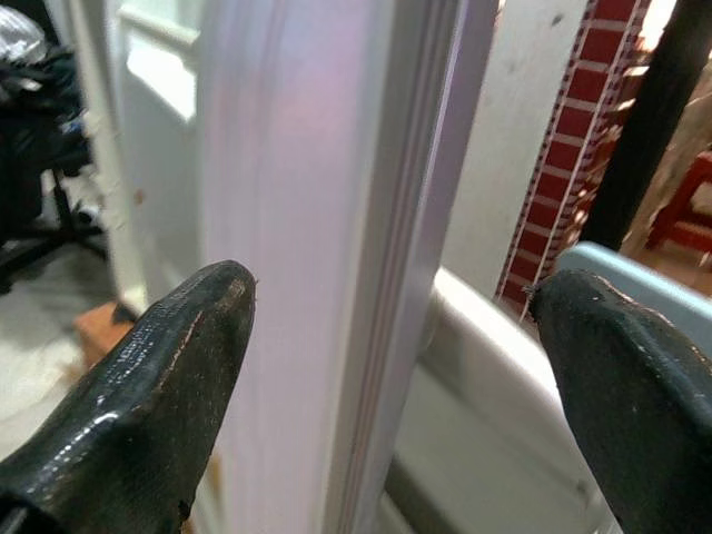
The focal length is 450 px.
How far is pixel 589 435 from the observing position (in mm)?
80

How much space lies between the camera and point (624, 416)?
7.0cm

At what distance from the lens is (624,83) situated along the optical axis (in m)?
0.63

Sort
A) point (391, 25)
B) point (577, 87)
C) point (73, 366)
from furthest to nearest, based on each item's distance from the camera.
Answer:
point (73, 366)
point (577, 87)
point (391, 25)

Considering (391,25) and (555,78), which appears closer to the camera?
(391,25)

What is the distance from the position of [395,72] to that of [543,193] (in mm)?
637

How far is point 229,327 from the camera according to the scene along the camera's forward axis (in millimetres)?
81

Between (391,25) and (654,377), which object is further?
(391,25)

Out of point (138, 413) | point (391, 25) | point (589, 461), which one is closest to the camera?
point (138, 413)

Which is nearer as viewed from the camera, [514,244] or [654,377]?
[654,377]

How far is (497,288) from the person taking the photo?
2.781ft

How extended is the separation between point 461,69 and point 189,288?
0.15 meters

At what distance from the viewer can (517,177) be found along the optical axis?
0.77 m

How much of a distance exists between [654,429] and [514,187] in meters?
0.77

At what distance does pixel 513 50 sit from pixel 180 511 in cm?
79.4

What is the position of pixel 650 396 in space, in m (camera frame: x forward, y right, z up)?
(0.064, 0.042, -0.019)

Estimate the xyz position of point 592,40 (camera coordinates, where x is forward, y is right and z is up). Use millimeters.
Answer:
(636, 333, 313)

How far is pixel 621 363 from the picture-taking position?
7.0cm

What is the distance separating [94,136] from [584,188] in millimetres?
875

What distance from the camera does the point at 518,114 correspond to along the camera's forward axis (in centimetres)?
73.7

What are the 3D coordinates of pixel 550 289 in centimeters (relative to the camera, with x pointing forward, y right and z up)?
(9.6, 4.1, -0.6)

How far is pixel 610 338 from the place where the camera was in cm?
7.3

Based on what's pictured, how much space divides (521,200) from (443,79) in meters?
0.64
